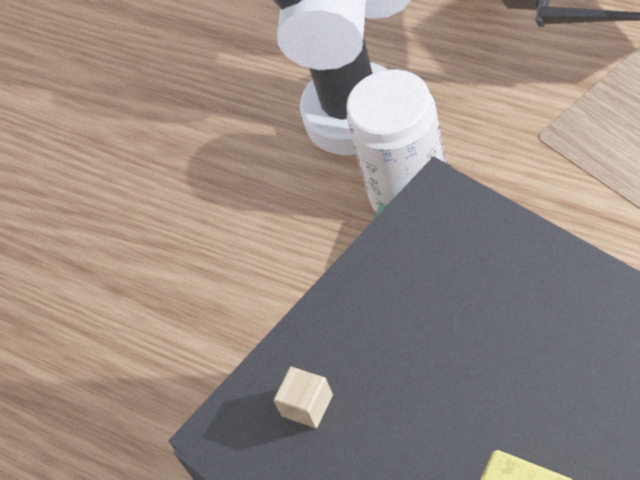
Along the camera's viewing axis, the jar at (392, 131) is 109.5 centimetres out.
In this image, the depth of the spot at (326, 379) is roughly 77.3 centimetres.
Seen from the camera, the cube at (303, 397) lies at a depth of 74.1 centimetres.
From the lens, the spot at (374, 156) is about 112.5 centimetres away.
